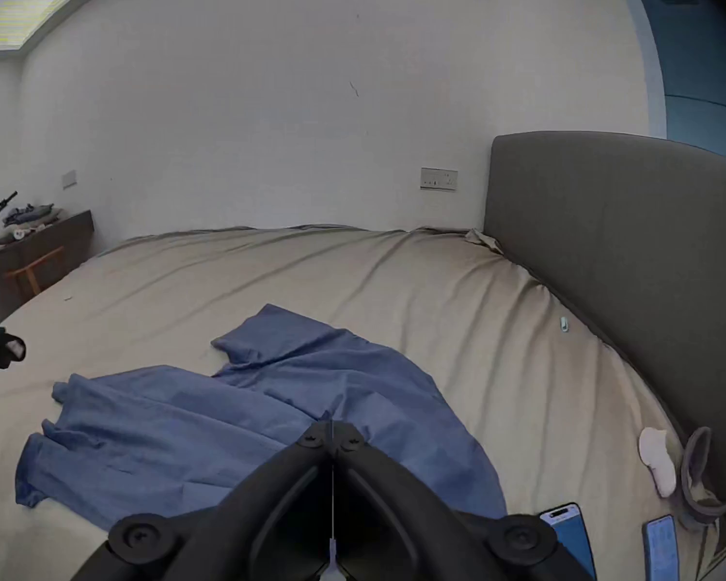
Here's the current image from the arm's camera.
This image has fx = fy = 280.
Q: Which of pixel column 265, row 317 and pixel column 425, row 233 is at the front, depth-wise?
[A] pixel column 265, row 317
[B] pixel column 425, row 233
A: [A]
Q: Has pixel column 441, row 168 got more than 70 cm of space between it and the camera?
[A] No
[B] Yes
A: [B]
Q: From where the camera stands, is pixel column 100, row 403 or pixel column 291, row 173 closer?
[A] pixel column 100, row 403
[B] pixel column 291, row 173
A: [A]
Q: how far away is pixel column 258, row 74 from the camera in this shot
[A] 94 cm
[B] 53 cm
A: [A]
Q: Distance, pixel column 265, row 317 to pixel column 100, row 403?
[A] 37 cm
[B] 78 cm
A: [A]
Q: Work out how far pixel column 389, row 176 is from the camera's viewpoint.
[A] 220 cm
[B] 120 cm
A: [B]
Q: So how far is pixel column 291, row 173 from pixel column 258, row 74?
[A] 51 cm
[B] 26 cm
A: [A]
